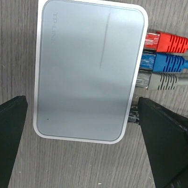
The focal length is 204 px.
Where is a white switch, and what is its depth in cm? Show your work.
Pixel: (88, 68)
Endpoints: (35, 64), (137, 74)
Apparent span = √((137 - 35)² + (74 - 64)²) = 102 px
Physical span ≈ 6.9 cm
Distance = focal length × physical span / apparent span = 204 × 6.9 / 102 = 13.8 cm
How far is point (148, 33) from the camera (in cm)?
13.8
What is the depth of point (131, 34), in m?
0.13
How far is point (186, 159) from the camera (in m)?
0.08
